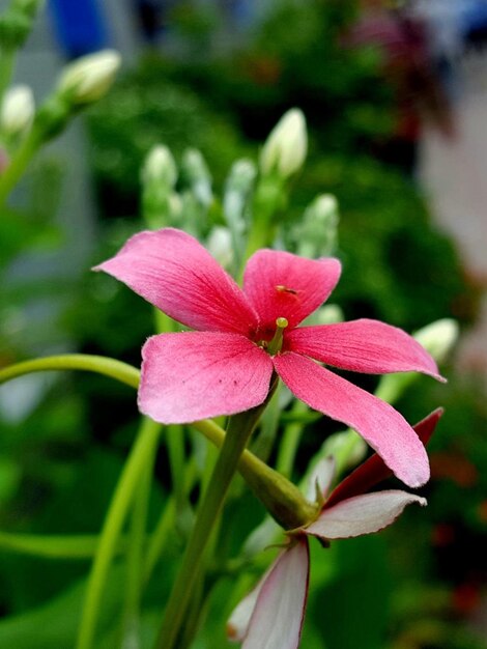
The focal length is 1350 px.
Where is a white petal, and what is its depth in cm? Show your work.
Location: (362, 514)
Edge pixels: (306, 532), (423, 498)
Size in pixels = √((423 − 306)² + (532 − 498)²) = 122 px
Real size ≈ 1.2 cm
Depth = focal length × real size ÷ size in pixels = 1350 × 1.2 ÷ 122 = 13.3 cm
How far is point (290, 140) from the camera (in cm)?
19.5
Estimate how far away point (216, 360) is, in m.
0.128
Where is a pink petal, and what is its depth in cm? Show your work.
Location: (181, 280)
Edge pixels: (123, 247), (256, 323)
Size in pixels = √((256 − 123)² + (323 − 247)²) = 153 px
Real size ≈ 1.5 cm
Depth = focal length × real size ÷ size in pixels = 1350 × 1.5 ÷ 153 = 13.2 cm
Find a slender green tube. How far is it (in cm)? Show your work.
Location: (138, 554)
Edge pixels: (127, 647), (154, 435)
Size in pixels = √((154 − 127)² + (647 − 435)²) = 214 px
Real size ≈ 2.7 cm
Depth = focal length × real size ÷ size in pixels = 1350 × 2.7 ÷ 214 = 17.0 cm
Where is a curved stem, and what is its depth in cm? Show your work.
Location: (205, 524)
Edge pixels: (162, 648), (251, 410)
Size in pixels = √((251 − 162)² + (648 − 410)²) = 254 px
Real size ≈ 2.6 cm
Depth = focal length × real size ÷ size in pixels = 1350 × 2.6 ÷ 254 = 13.8 cm
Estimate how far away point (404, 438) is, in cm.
12.8
